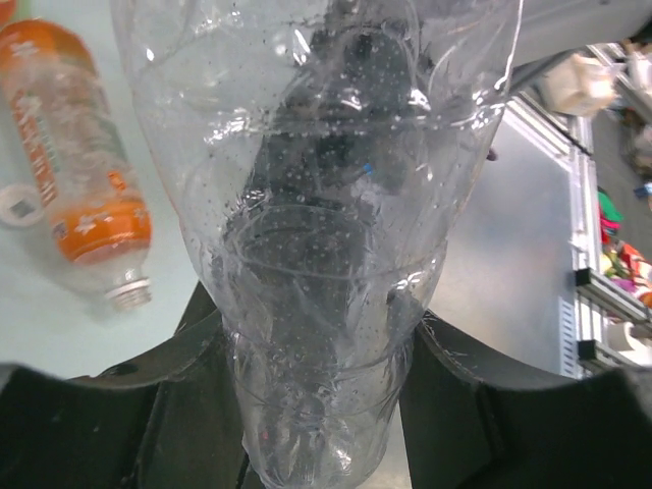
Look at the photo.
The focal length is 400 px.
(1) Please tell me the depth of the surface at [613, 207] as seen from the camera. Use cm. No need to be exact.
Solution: 261 centimetres
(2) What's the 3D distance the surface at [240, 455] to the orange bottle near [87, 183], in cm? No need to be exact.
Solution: 24 centimetres
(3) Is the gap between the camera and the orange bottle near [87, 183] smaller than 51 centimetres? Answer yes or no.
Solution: yes
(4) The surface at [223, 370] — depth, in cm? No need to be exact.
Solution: 9 centimetres
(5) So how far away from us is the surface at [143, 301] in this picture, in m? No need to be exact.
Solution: 0.29 metres
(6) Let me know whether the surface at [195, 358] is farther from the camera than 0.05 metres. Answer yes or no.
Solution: yes
